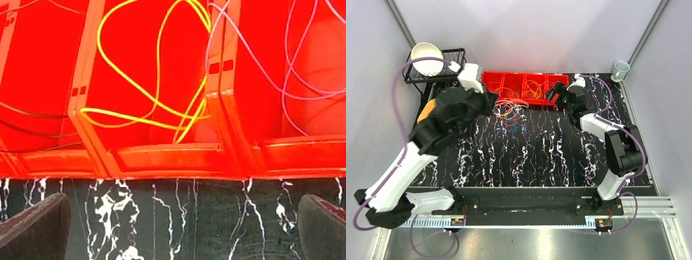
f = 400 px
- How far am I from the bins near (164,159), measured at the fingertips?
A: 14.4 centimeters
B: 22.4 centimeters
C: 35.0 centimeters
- A
